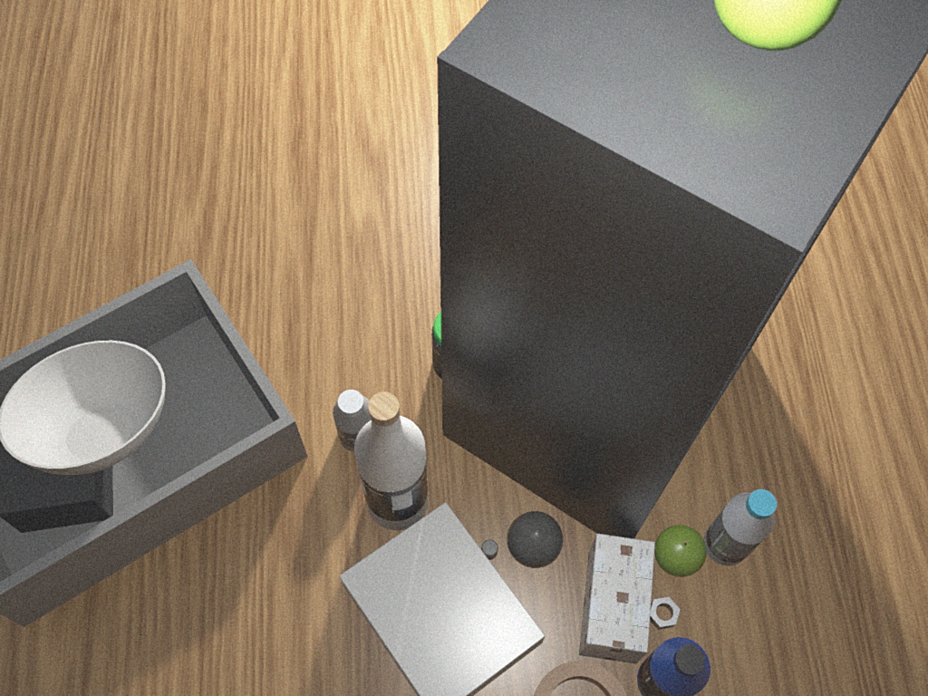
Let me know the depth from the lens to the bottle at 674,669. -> 1.07 m
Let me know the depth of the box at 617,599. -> 1.15 m
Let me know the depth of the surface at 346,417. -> 1.23 m
